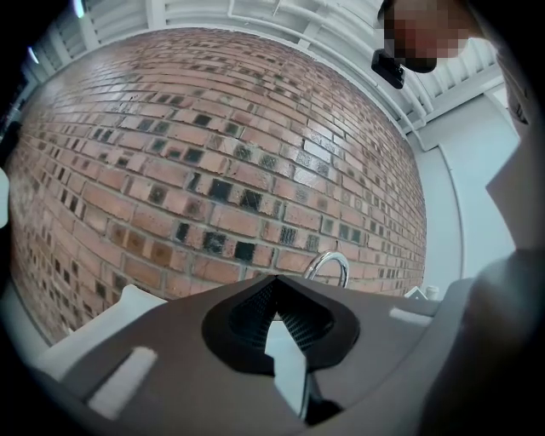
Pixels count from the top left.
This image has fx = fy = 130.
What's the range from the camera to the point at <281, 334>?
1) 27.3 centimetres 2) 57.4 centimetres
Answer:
1
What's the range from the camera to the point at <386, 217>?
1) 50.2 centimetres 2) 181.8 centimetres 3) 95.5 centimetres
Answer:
1
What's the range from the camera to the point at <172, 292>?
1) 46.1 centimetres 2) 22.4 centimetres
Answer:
2
